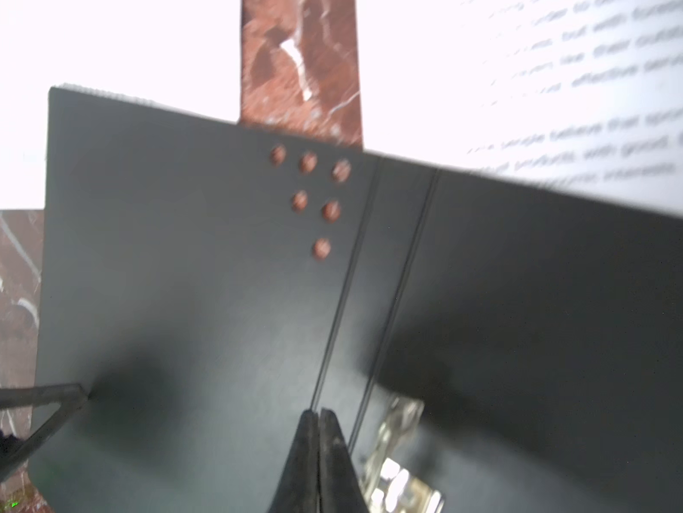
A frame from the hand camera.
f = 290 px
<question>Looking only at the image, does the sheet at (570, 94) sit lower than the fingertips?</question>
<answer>no</answer>
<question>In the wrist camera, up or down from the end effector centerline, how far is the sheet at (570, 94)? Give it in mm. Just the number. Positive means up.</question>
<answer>89</answer>
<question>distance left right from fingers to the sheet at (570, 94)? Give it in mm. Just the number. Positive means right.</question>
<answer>75</answer>
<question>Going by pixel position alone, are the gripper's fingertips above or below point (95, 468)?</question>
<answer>above</answer>
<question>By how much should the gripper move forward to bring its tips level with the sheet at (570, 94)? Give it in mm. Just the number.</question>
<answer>31</answer>
